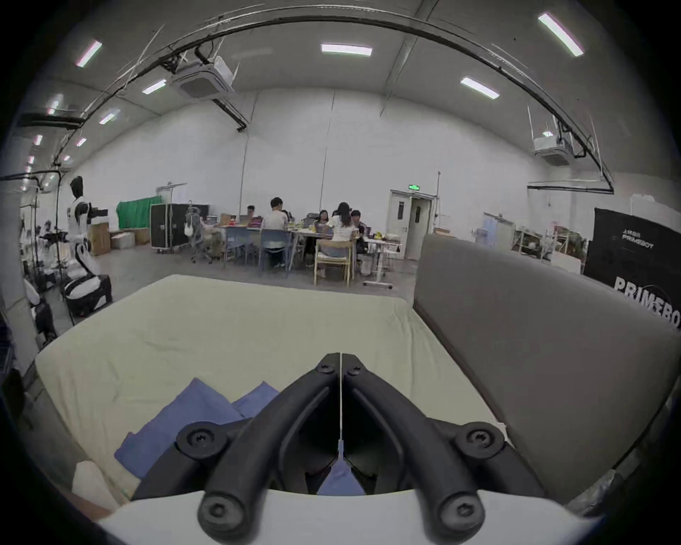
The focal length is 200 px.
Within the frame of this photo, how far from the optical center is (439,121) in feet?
16.72

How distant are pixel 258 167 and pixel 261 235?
378.5 cm

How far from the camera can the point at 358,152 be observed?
536.9 centimetres

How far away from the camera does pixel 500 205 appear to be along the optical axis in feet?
19.45

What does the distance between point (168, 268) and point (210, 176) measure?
13.102ft

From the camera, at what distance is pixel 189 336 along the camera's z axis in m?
0.69

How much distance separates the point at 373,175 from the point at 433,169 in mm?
2060

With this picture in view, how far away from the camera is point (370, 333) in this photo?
0.94 meters

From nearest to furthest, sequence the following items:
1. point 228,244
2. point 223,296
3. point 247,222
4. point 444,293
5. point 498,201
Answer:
point 444,293, point 223,296, point 228,244, point 247,222, point 498,201

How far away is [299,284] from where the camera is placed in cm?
303.3

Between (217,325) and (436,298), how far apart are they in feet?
3.73

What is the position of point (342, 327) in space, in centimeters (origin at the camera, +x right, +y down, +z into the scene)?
(0.9, 27.3, 98.0)

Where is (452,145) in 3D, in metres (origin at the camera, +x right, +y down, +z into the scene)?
(3.833, -4.356, 5.339)

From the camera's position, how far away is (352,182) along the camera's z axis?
5.61 meters

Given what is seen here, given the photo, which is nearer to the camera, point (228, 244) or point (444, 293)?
point (444, 293)

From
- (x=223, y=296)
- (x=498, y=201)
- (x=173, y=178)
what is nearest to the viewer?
(x=223, y=296)

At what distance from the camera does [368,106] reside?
496.4cm

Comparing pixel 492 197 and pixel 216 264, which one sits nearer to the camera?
pixel 216 264

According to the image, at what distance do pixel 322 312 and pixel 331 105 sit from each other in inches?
261.62

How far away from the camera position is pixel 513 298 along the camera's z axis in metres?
0.48

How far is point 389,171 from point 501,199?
478.2 cm

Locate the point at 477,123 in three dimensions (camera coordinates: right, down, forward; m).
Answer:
(5.109, -5.573, 4.980)

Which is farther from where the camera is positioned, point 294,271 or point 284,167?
point 284,167
